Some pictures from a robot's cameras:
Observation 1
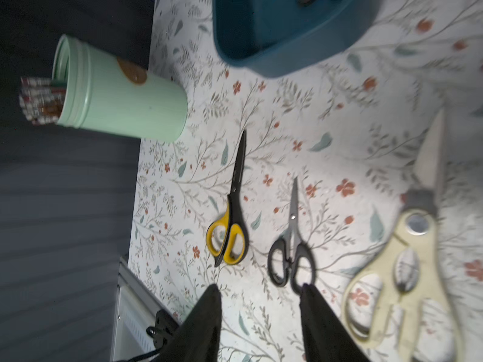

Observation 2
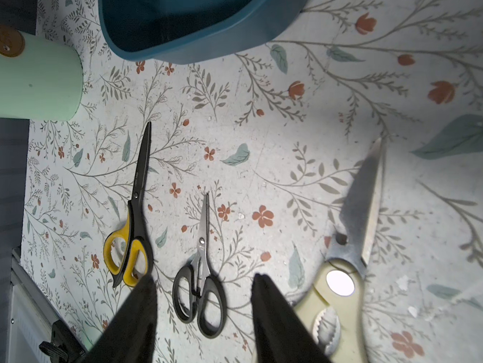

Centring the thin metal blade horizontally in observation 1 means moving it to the left.
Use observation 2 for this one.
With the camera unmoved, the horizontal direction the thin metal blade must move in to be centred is left.
